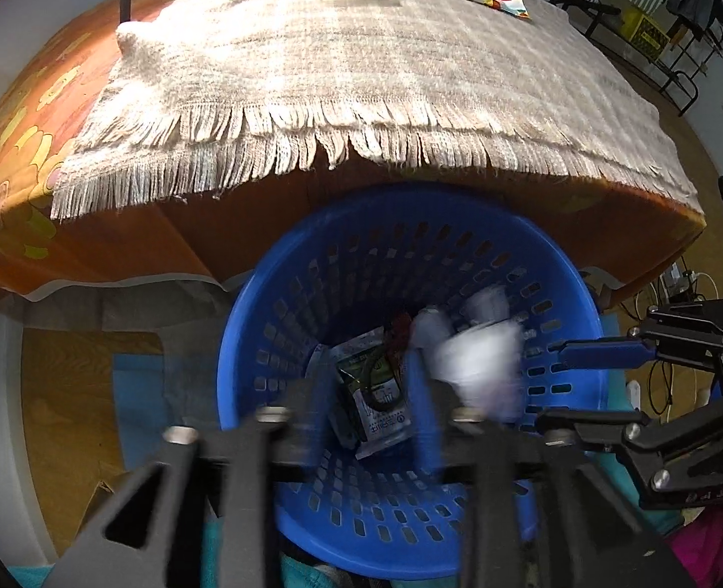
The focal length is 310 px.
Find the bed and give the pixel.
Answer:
(368, 62)

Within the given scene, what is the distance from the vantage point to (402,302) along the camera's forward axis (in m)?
0.35

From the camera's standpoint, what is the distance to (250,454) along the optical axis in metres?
0.06

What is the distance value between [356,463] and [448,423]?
11.20 inches

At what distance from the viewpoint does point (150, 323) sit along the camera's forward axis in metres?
0.37

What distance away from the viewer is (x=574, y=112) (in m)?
0.17

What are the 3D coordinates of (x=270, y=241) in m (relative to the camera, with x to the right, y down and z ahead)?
(-0.063, -0.035, 0.202)

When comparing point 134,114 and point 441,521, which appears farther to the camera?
point 441,521

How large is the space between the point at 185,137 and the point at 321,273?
0.13 m

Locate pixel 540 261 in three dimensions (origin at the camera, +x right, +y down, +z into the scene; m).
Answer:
(0.128, -0.022, 0.193)

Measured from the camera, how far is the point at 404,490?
9.58 inches

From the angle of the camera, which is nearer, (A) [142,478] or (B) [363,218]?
(A) [142,478]

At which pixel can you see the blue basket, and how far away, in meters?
(543,261), 0.192 meters

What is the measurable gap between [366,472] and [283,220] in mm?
264

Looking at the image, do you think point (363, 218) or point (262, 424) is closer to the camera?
point (262, 424)

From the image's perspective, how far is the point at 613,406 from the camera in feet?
1.29

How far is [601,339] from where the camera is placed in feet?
0.42

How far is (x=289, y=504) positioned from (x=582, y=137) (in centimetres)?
29.9

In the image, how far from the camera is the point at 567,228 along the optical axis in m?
0.22
